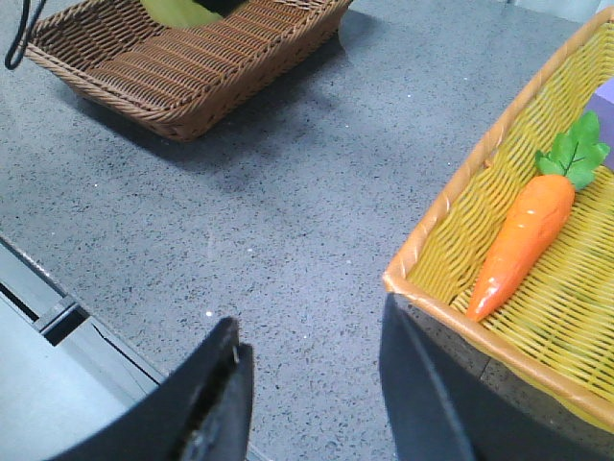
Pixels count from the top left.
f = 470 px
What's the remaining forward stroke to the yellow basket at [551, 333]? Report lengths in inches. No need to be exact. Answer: 7 inches
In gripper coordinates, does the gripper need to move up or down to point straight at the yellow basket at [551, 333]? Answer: Down
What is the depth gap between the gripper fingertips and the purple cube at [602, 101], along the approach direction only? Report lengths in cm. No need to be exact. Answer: 29 centimeters
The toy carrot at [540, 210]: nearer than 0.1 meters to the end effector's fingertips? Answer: Nope
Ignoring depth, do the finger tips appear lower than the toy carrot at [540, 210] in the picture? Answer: Yep
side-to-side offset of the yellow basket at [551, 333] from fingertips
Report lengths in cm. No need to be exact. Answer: Right: 16 centimeters
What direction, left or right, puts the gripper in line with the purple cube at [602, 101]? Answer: Right
